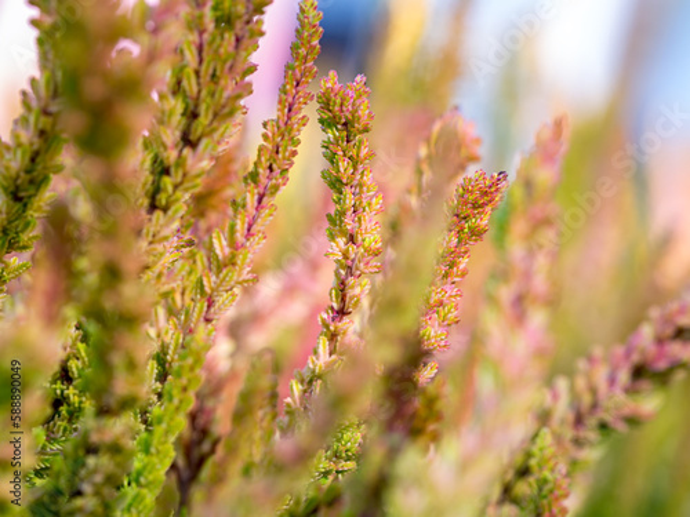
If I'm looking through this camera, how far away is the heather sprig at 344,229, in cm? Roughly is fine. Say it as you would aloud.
twelve centimetres
